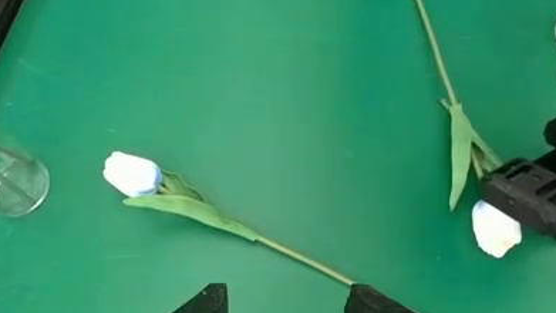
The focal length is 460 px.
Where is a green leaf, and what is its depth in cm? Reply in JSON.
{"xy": [178, 205], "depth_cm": 37.4}
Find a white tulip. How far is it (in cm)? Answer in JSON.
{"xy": [131, 171], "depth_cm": 38.4}
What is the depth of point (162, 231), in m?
0.396
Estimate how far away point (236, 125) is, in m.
0.432
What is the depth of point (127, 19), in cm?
48.1
